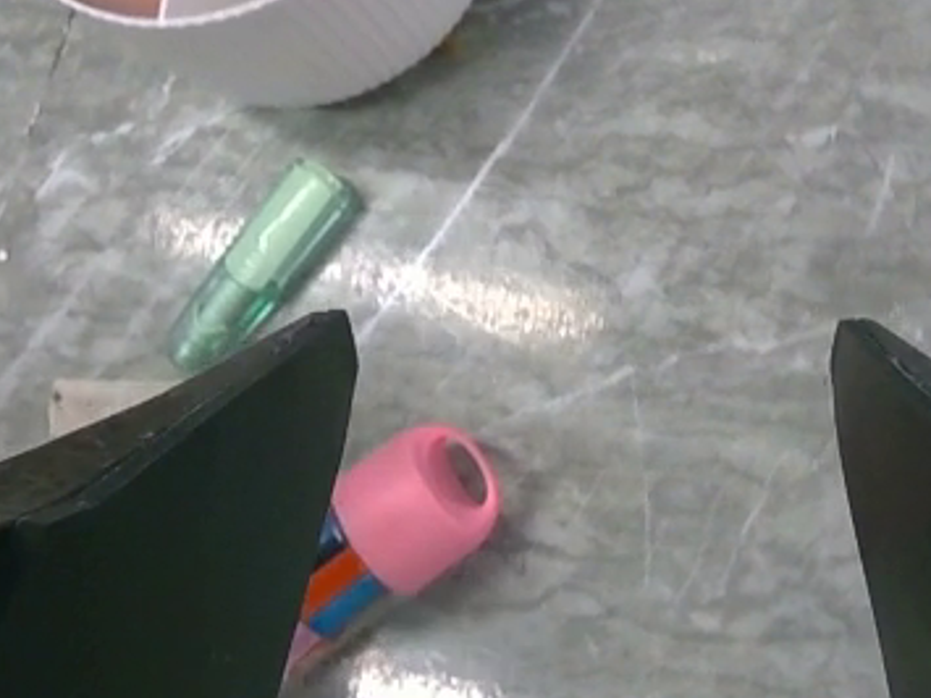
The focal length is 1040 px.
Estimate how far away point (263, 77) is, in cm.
32.6
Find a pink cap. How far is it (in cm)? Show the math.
Location: (407, 513)
Edge pixels: (358, 550), (483, 456)
Apparent span = sqrt((483 - 358)**2 + (550 - 456)**2) = 156 px
Actual span ~ 4.6 cm
Depth = focal length * actual span / apparent span = 1040 * 4.6 / 156 = 30.7 cm
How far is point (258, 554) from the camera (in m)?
0.112
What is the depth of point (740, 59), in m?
0.363
